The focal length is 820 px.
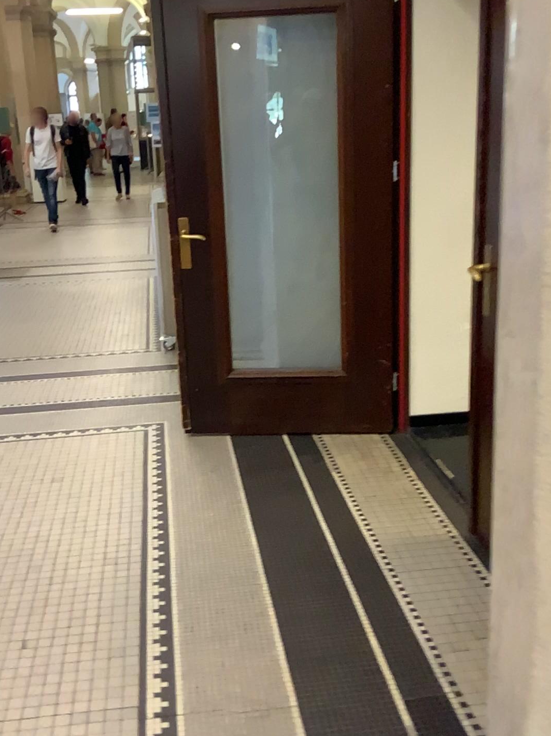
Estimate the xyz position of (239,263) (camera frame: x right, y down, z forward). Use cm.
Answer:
(-18, -51, 405)

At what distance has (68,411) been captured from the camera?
4471 mm

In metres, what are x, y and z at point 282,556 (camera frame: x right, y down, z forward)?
(0.02, 0.67, 2.97)

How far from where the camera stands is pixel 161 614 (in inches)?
104

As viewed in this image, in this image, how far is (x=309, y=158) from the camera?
3864mm

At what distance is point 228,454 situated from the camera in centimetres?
385

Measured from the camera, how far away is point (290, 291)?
4.10m

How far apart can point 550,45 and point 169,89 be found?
2905 mm

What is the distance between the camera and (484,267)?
1403mm

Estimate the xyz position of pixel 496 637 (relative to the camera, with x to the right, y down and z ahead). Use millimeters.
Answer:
(398, 485, 1520)

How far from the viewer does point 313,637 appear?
251cm

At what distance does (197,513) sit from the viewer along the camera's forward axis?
3300mm

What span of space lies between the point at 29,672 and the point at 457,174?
8.72 ft

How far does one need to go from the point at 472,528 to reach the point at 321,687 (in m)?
0.82

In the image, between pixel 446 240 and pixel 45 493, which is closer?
pixel 45 493

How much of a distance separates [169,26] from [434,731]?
9.52ft

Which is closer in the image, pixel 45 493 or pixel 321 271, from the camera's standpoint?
pixel 45 493

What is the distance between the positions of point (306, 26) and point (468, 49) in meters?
0.74

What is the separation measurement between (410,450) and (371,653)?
158 cm

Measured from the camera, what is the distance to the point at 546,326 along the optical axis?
2.65 ft

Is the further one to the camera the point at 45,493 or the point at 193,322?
the point at 193,322
